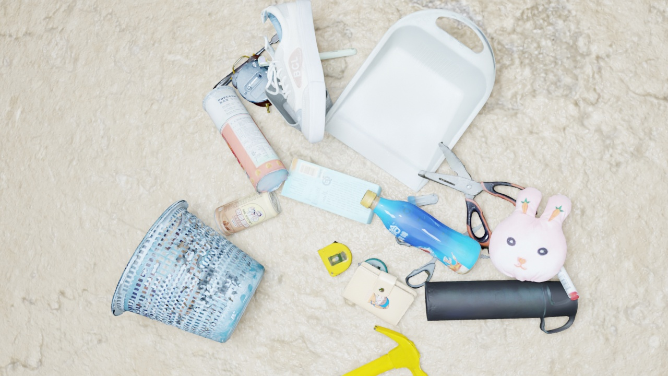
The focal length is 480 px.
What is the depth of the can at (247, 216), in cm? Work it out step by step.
Edge pixels: (216, 224), (278, 199)
Real span across the view ≈ 12.6 cm
Span in the image = sqrt((278 - 216)^2 + (224 - 199)^2) = 67 px
Distance = focal length * real span / span in the image = 480 * 12.6 / 67 = 90.3 cm
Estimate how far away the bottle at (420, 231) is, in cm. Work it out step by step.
Edge pixels: (362, 197), (474, 263)
Real span across the view ≈ 22.6 cm
Span in the image = sqrt((474 - 362)^2 + (263 - 197)^2) = 130 px
Distance = focal length * real span / span in the image = 480 * 22.6 / 130 = 83.4 cm
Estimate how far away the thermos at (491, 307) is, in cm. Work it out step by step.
Edge pixels: (426, 304), (577, 308)
Real span across the view ≈ 25.9 cm
Span in the image = sqrt((577 - 426)^2 + (308 - 304)^2) = 151 px
Distance = focal length * real span / span in the image = 480 * 25.9 / 151 = 82.3 cm
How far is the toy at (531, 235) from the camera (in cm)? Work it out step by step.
Edge pixels: (529, 187), (529, 281)
Real span across the view ≈ 15.7 cm
Span in the image = 281 - 187 = 94 px
Distance = focal length * real span / span in the image = 480 * 15.7 / 94 = 80.2 cm
